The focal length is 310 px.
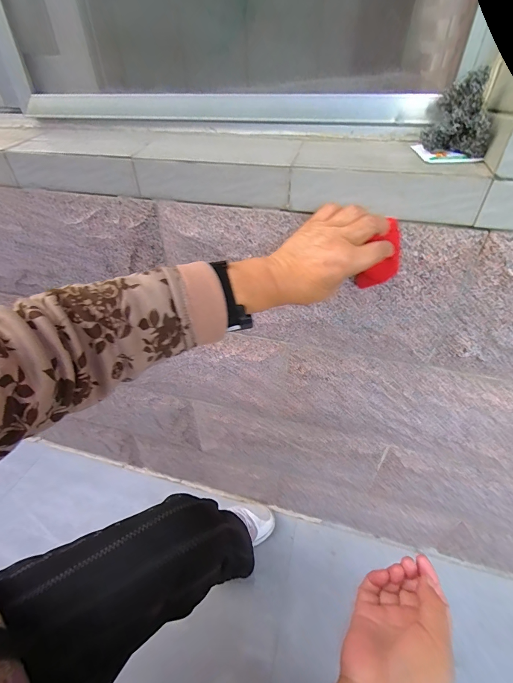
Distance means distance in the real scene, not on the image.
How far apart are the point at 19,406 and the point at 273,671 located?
2.615 feet

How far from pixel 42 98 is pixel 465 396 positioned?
29.87 inches

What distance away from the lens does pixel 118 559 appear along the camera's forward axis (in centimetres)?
36.3

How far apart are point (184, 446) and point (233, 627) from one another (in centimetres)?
40.2

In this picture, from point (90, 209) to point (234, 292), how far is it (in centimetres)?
28.1

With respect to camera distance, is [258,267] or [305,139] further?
[305,139]

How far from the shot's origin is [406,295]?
1.297 feet

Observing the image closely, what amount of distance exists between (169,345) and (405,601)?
13.24 inches

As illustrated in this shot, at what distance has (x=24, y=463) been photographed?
906 millimetres

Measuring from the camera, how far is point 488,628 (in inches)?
26.94

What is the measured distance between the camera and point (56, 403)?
25.3cm

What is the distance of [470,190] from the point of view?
319 millimetres

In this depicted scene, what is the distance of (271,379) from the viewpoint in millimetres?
557

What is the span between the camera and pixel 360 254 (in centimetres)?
31.5

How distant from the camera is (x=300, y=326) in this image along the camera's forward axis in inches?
18.47

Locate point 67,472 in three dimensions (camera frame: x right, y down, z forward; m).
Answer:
(-0.578, 0.401, 0.953)

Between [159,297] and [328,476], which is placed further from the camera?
[328,476]

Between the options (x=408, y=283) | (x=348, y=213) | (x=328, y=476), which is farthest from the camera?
(x=328, y=476)

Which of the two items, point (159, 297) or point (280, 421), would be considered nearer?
point (159, 297)

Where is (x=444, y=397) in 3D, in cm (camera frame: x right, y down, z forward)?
(28.2, 8.5, 47.6)

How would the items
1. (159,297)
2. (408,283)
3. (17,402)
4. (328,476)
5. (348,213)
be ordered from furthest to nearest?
(328,476) → (408,283) → (348,213) → (159,297) → (17,402)

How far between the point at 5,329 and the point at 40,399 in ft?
0.184

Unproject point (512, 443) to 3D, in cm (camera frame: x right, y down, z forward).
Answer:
(40.0, 15.9, 49.8)
